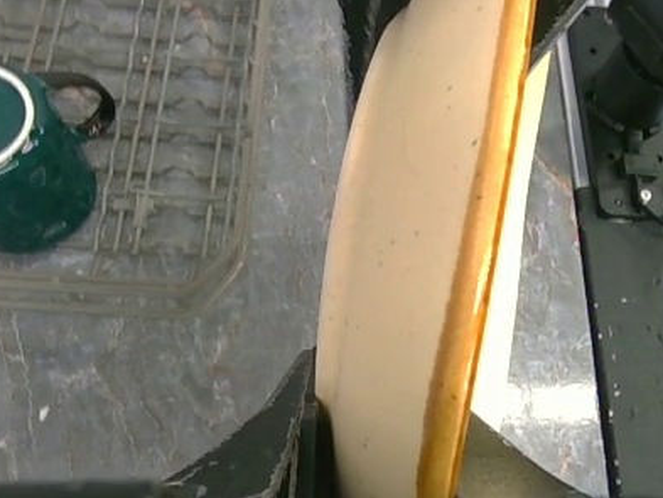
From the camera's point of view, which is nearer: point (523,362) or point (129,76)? point (523,362)
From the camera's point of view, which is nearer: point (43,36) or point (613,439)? point (613,439)
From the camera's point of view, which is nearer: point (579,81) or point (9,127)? point (9,127)
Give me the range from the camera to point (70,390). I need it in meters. 0.41
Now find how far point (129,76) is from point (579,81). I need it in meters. 0.35
